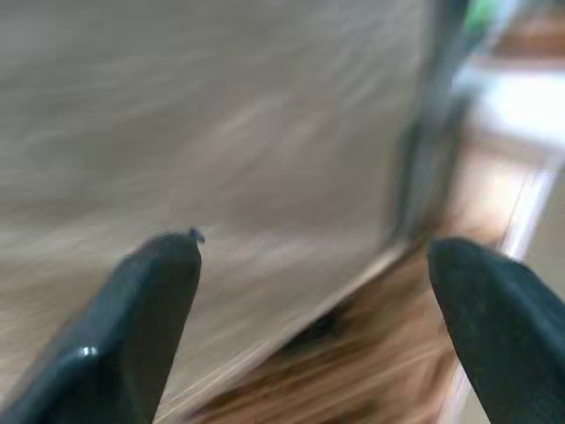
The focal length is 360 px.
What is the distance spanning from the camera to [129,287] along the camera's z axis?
66mm

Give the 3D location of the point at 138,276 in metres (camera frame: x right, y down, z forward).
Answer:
(-0.029, 0.013, 0.070)

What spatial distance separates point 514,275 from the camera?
0.071 m

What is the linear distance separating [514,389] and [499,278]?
20 millimetres

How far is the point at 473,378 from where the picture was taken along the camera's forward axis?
3.24 inches

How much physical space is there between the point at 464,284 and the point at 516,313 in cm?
1.7

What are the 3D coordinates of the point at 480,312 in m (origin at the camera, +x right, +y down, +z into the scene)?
(0.040, 0.021, 0.074)

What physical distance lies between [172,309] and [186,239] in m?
0.022

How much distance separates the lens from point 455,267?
85 mm

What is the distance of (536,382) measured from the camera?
0.062 metres

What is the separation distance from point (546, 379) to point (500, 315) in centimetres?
1.2

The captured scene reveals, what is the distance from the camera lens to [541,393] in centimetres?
6.2

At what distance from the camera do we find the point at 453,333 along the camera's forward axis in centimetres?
9.1

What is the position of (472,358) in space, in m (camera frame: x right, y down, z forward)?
(0.042, 0.033, 0.081)

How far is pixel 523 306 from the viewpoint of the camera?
0.063 m

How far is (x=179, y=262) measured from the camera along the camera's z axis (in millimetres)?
84
